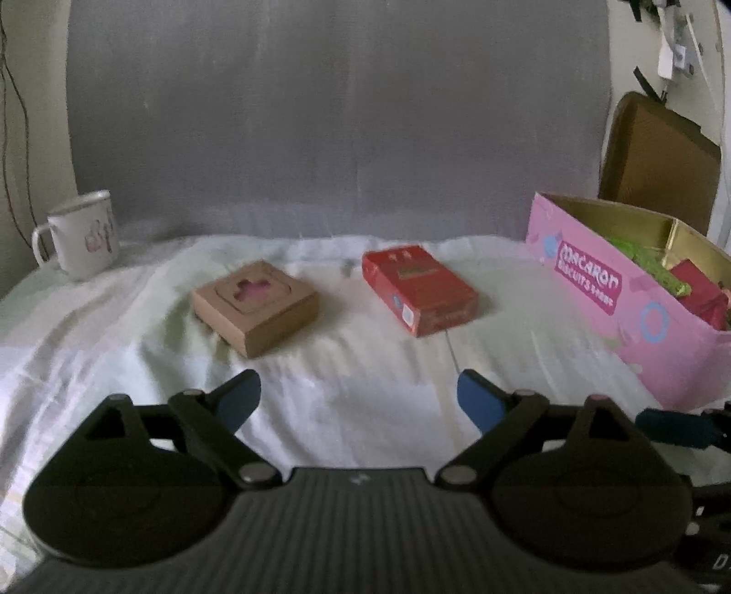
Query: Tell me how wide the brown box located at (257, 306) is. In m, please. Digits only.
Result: 0.07
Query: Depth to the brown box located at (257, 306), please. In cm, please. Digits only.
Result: 21
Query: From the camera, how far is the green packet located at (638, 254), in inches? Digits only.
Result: 9
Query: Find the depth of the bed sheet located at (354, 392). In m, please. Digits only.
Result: 0.18
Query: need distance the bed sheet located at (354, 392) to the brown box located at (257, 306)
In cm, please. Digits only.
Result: 8
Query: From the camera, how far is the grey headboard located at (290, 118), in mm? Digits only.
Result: 349
